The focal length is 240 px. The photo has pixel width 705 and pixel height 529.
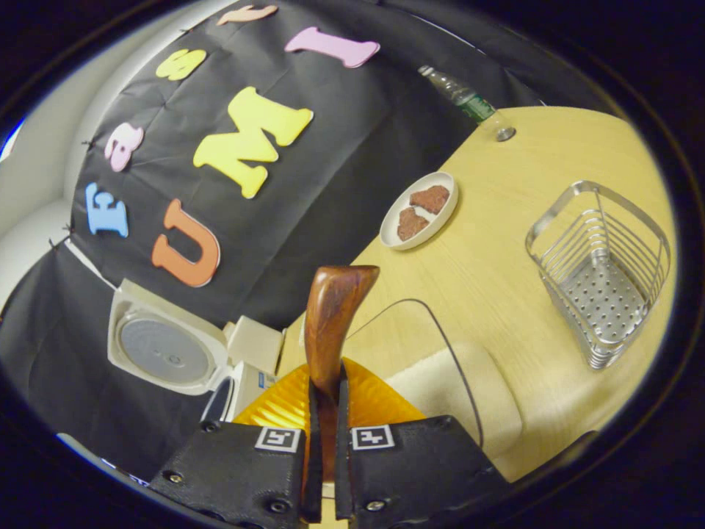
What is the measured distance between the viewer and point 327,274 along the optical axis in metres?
0.09

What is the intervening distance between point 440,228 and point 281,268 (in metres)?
0.51

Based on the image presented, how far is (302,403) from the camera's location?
8.3 cm

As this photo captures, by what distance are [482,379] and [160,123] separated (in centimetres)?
109.6

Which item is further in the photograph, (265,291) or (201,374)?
(265,291)

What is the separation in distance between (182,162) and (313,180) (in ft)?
1.55

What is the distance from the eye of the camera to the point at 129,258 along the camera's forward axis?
649mm

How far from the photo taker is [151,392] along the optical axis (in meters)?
0.51

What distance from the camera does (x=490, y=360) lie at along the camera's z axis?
179mm

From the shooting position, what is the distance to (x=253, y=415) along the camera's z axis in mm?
70

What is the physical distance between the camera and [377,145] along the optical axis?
1.868ft

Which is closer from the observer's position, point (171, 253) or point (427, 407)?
point (427, 407)

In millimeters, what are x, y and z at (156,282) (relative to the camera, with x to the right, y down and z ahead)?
(-789, 80, 709)

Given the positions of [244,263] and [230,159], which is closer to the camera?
[230,159]

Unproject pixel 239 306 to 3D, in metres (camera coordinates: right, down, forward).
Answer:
(-0.412, 0.176, 0.778)

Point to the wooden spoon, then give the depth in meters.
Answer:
[332,322], 0.091 meters

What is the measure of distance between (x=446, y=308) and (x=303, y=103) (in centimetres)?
67.3

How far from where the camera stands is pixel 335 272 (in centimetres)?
9.0
